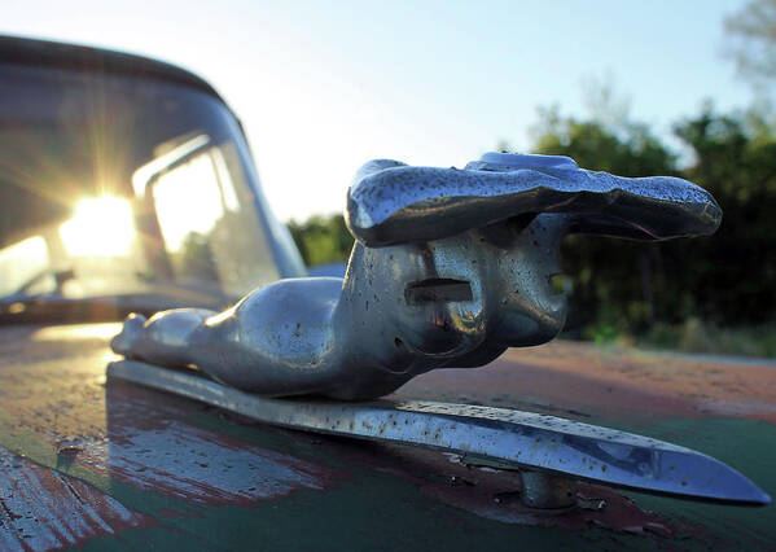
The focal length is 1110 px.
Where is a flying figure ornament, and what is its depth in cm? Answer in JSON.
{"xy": [435, 314], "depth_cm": 29.7}
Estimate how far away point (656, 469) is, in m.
0.281
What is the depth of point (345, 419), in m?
0.354
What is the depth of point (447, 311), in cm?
29.6
